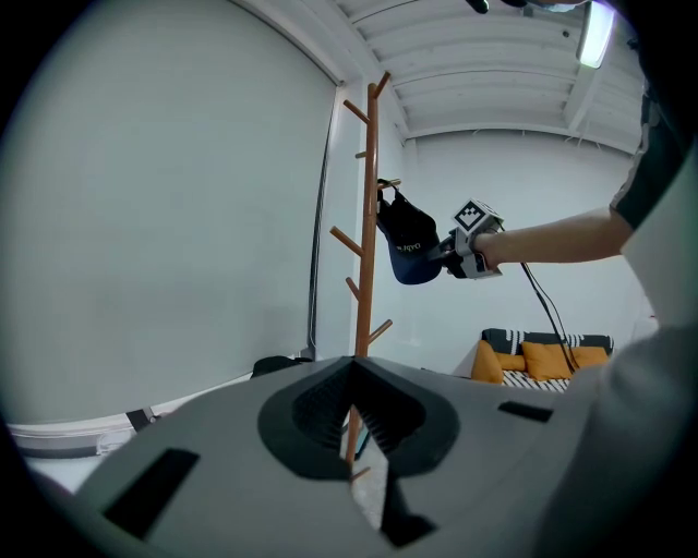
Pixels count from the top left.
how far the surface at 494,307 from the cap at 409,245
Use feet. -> 4.6 ft or so.
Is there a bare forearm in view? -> Yes, on the right.
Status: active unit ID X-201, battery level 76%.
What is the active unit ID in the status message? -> X-201
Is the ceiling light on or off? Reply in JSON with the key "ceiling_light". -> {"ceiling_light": "on"}
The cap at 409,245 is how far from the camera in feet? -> That's 1.4 ft.
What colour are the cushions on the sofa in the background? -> The cushions are orange-yellow.
